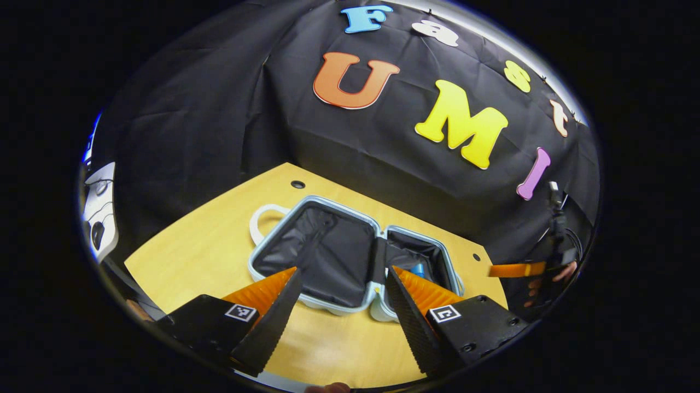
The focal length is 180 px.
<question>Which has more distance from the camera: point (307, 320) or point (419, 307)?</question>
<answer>Point (307, 320).</answer>
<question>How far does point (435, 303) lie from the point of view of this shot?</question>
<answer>About 7.9 centimeters.</answer>
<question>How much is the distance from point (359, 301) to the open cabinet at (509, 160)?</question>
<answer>I can't tell, because I don't see any open cabinet.</answer>
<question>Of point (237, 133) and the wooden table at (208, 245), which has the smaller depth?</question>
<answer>The wooden table at (208, 245).</answer>
